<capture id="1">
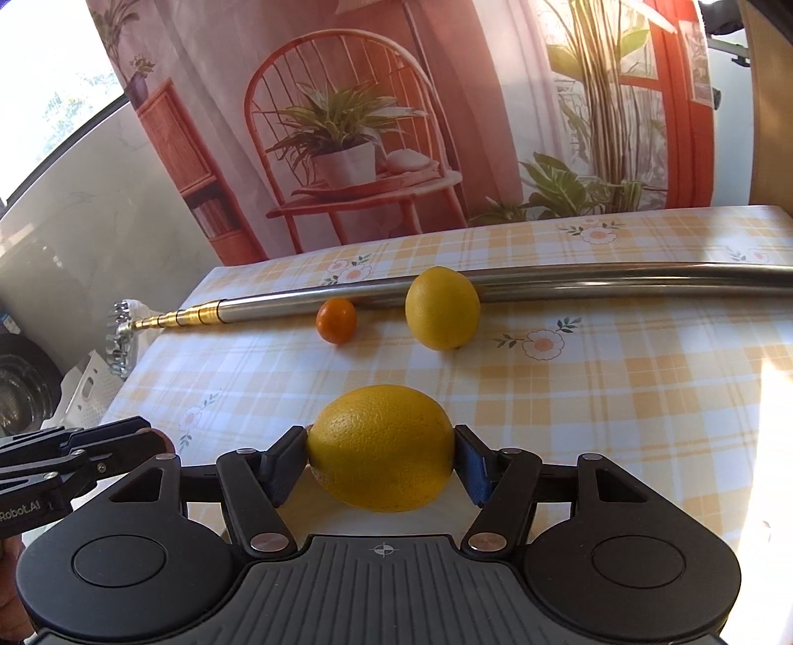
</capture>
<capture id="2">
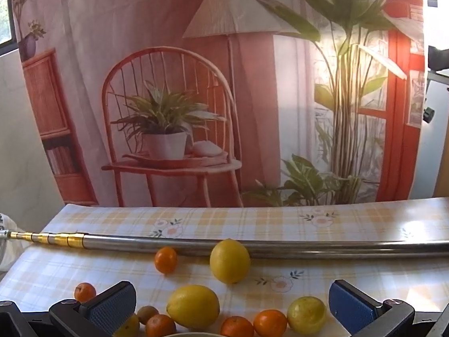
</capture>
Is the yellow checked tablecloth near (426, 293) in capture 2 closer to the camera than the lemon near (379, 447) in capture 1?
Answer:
No.
